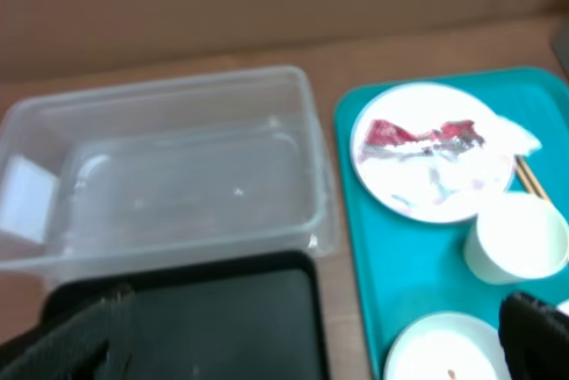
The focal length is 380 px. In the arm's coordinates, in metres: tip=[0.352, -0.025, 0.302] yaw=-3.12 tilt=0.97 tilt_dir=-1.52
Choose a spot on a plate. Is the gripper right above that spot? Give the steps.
Plate: at (432, 186)
Going straight down, the gripper lands at: (331, 363)
Error right in the image ≈ 0.117 m
Error up in the image ≈ 0.183 m
Image right, in the arm's axes = (cos(yaw), sin(yaw)) = (cos(-3.12), sin(-3.12)) = (-1.000, -0.022)
Image up, in the arm's axes = (-sin(yaw), cos(yaw)) = (0.022, -1.000)
Move = error right × image right + error up × image up = 0.117 × (-1.000, -0.022) + 0.183 × (0.022, -1.000) = (-0.113, -0.186) m
New position = tip + move = (0.352, -0.025) + (-0.113, -0.186) = (0.239, -0.211) m
Length of the move = √((-0.113)² + (-0.186)²) = 0.218 m
Lined up (within 0.02 m)? 0.218 ≥ 0.02, so no
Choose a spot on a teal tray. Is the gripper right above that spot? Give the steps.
Teal tray: at (417, 281)
Going straight down, the gripper lands at: (331, 363)
Error right in the image ≈ 0.091 m
Error up in the image ≈ 0.077 m
Image right, in the arm's axes = (cos(yaw), sin(yaw)) = (cos(-3.12), sin(-3.12)) = (-1.000, -0.022)
Image up, in the arm's axes = (-sin(yaw), cos(yaw)) = (0.022, -1.000)
Move = error right × image right + error up × image up = 0.091 × (-1.000, -0.022) + 0.077 × (0.022, -1.000) = (-0.089, -0.079) m
New position = tip + move = (0.352, -0.025) + (-0.089, -0.079) = (0.263, -0.104) m
Length of the move = √((-0.089)² + (-0.079)²) = 0.119 m
Lined up (within 0.02 m)? 0.119 ≥ 0.02, so no
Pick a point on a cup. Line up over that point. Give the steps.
Cup: at (520, 236)
Going straight down, the gripper lands at: (331, 363)
Error right in the image ≈ 0.173 m
Error up in the image ≈ 0.100 m
Image right, in the arm's axes = (cos(yaw), sin(yaw)) = (cos(-3.12), sin(-3.12)) = (-1.000, -0.022)
Image up, in the arm's axes = (-sin(yaw), cos(yaw)) = (0.022, -1.000)
Move = error right × image right + error up × image up = 0.173 × (-1.000, -0.022) + 0.100 × (0.022, -1.000) = (-0.171, -0.104) m
New position = tip + move = (0.352, -0.025) + (-0.171, -0.104) = (0.181, -0.129) m
Length of the move = √((-0.171)² + (-0.104)²) = 0.200 m
Already lined up (within 0.02 m)? 0.200 ≥ 0.02, so no
